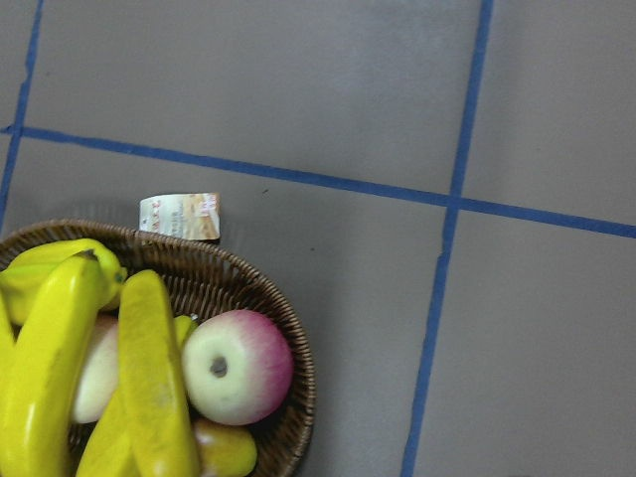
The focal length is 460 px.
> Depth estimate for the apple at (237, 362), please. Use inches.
It's 12.2 in away.
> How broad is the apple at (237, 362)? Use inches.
Probably around 3.0 in.
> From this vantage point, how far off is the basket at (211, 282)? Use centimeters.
38.4 cm from the camera.
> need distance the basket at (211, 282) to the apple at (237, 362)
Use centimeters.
Looks like 9.4 cm.
